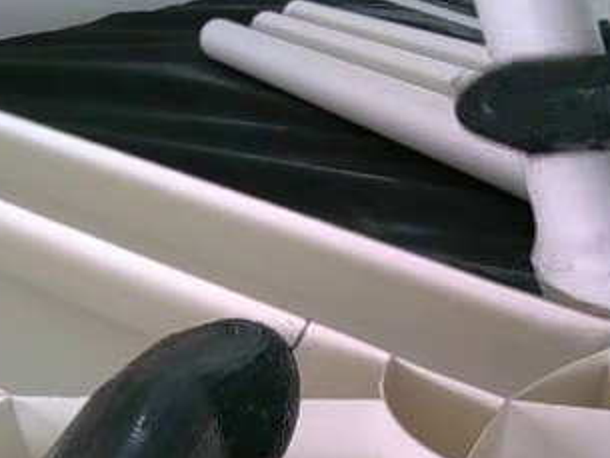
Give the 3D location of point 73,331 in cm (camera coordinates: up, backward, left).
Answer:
(-3.5, -28.4, 7.7)

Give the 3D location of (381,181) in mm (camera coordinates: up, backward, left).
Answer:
(24, -411, -39)

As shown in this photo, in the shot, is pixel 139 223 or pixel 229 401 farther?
pixel 139 223

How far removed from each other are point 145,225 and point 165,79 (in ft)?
0.700

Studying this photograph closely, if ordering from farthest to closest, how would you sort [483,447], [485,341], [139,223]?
[139,223]
[485,341]
[483,447]

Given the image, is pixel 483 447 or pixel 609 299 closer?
pixel 483 447

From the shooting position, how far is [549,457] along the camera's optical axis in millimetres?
207

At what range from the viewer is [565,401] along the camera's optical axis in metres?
0.231

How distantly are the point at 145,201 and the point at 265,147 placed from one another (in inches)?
4.92

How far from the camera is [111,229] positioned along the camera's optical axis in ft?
1.118

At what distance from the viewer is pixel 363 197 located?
396 mm

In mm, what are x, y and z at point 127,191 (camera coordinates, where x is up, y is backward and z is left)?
(14, -337, 69)

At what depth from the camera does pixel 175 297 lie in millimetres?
277

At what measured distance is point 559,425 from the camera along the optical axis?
215 mm

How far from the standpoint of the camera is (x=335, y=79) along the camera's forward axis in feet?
1.581

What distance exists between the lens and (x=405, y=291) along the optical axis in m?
0.275

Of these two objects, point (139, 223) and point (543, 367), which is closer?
point (543, 367)

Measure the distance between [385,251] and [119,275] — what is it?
91 mm

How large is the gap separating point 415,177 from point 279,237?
13.5 centimetres

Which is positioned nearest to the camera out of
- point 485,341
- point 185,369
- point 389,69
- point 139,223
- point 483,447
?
point 185,369

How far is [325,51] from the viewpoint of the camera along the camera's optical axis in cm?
53.3

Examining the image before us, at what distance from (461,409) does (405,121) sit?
0.245 meters

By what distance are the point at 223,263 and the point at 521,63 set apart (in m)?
0.132
